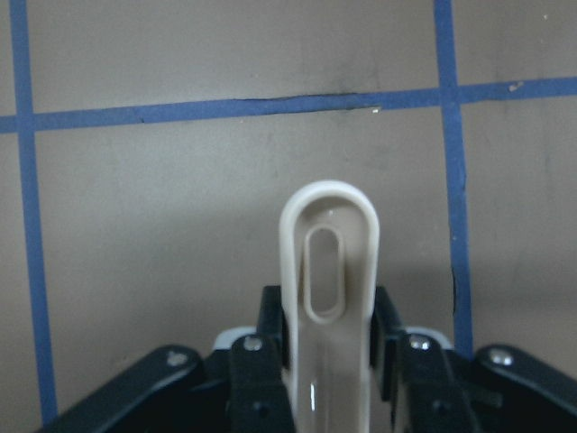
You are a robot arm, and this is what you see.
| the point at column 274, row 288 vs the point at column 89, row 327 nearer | The point at column 274, row 288. |
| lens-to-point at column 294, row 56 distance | 23.1 cm. |
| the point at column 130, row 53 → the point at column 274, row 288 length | 17.3 cm. |
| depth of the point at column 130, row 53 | 23.9 cm. |
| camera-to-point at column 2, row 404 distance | 23.9 cm. |
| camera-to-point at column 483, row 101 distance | 22.4 cm. |
